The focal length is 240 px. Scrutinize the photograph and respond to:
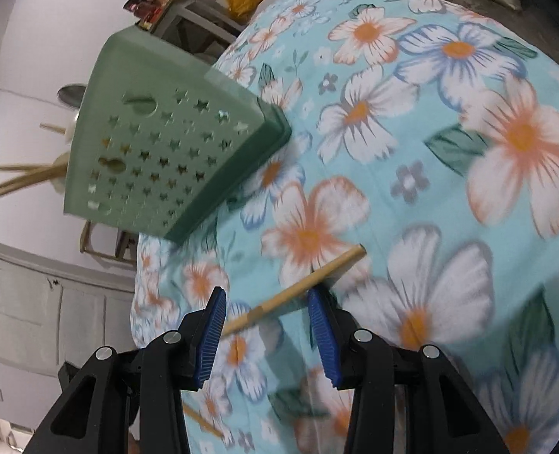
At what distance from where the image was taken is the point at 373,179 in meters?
0.10

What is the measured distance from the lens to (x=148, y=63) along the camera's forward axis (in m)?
0.10

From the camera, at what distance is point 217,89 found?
128 mm

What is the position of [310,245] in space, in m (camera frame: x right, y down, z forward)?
(0.016, 0.009, 0.122)

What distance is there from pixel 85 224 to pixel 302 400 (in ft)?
6.51

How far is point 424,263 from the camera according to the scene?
3.07 inches

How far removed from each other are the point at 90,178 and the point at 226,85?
131 millimetres

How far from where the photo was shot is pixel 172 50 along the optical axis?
0.375 feet

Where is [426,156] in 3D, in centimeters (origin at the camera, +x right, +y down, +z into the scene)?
(6.3, -3.0, 8.5)

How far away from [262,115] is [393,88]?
0.297 feet

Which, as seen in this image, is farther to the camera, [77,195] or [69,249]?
[69,249]

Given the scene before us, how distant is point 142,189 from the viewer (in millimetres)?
178

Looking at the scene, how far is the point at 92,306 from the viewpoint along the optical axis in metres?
1.39

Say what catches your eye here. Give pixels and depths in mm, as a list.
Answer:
- wooden chopstick [307,283]: 111 mm

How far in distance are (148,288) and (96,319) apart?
1826 mm

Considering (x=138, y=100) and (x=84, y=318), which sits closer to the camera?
(x=138, y=100)

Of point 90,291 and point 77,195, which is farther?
point 90,291

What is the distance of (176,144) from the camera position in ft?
0.50
